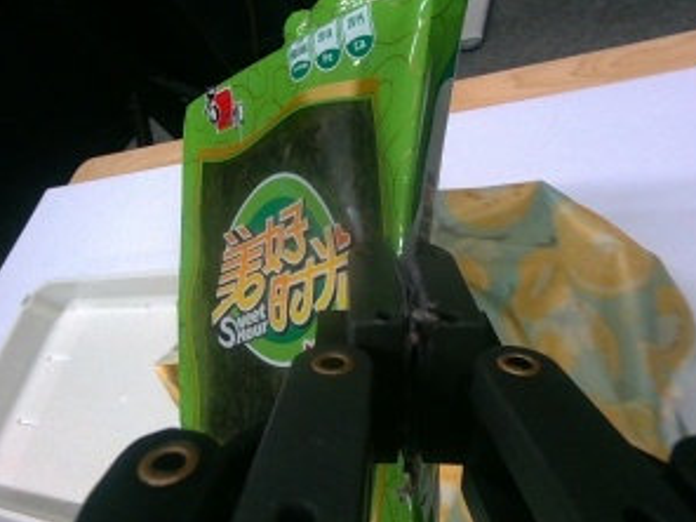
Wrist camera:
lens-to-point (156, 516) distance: 5.0 cm
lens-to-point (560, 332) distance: 25.7 cm
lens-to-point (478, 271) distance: 31.4 cm
